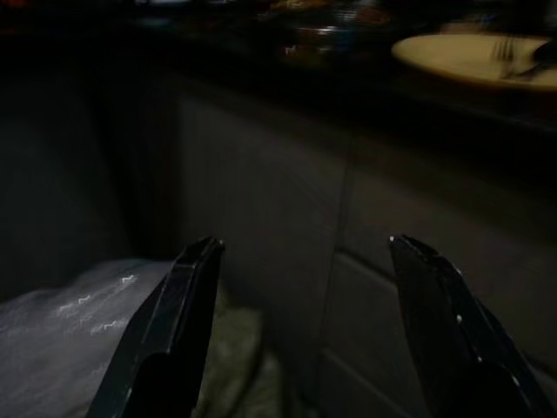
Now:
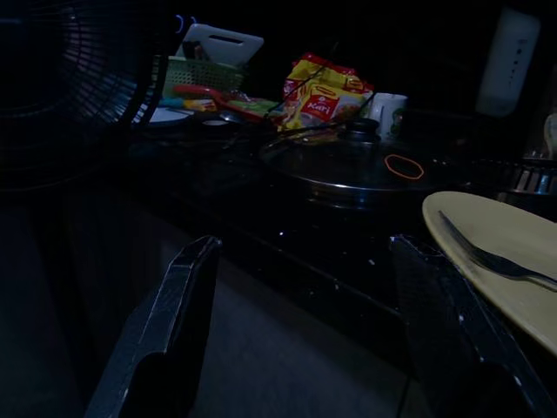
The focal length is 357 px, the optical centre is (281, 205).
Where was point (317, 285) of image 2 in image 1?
[290, 77]
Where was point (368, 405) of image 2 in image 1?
[327, 171]
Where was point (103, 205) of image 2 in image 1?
[129, 71]
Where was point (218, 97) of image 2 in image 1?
out of view
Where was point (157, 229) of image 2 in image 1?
[176, 81]
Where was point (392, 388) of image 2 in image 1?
[341, 150]
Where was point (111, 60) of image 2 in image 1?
out of view
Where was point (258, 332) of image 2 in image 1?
[255, 143]
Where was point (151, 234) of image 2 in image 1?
[171, 88]
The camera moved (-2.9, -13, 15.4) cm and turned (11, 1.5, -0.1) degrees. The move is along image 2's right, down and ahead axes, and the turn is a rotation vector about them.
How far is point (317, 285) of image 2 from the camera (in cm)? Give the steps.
In image 1: (290, 77)
Lens distortion: small
Without the rotation = (290, 77) rotated by (-11, -1.5, 0.1) degrees = (281, 150)
Disparity in y = 150 - 285 = -135 px
Pixels from centre = 150 - 205 = -55 px
Depth = (focal length × move down - pixels from centre × move ahead) / disparity = (357 × (-13) - (-55) × 15.4) / (-135) = (-4641 - (-847)) / (-135) = -3794 / (-135) = 28.1 cm
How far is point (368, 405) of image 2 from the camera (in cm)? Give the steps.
In image 1: (327, 171)
Lens distortion: small
Without the rotation = (327, 171) rotated by (-11, -1.5, 0.1) degrees = (318, 240)
Disparity in y = 240 - 405 = -165 px
Pixels from centre = 240 - 205 = 35 px
Depth = (focal length × move down - pixels from centre × move ahead) / disparity = (357 × (-13) - 35 × 15.4) / (-165) = (-4641 - 539) / (-165) = -5180 / (-165) = 31.4 cm
